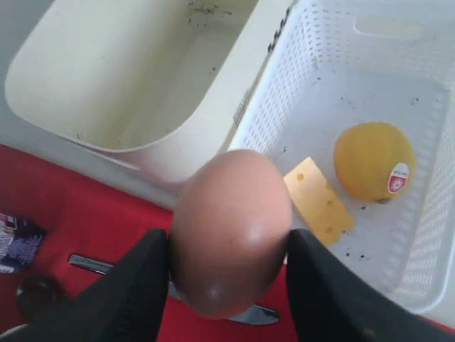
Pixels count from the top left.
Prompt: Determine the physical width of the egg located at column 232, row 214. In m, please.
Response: 0.037 m

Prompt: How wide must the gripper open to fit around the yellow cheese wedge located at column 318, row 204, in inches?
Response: 1.3 in

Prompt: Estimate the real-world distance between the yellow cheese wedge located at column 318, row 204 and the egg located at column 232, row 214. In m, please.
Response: 0.192 m

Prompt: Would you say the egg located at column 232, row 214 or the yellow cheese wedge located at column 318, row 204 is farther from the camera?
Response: the yellow cheese wedge

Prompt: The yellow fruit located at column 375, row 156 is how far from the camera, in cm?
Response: 25.5 cm

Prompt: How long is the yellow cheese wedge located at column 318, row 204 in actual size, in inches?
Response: 2.7 in

